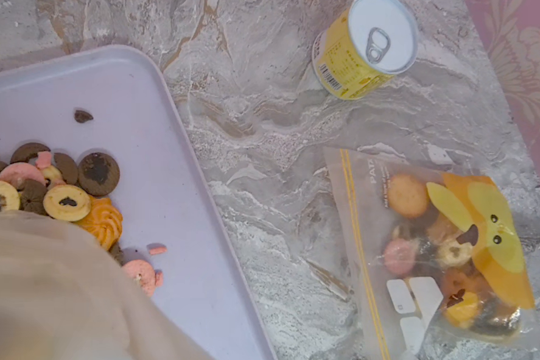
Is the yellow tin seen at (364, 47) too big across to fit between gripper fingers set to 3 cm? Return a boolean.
true
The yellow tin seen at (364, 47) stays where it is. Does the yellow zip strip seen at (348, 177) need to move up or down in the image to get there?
up
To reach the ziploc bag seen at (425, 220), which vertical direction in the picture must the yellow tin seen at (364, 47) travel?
down
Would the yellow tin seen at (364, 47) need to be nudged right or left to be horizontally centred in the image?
left
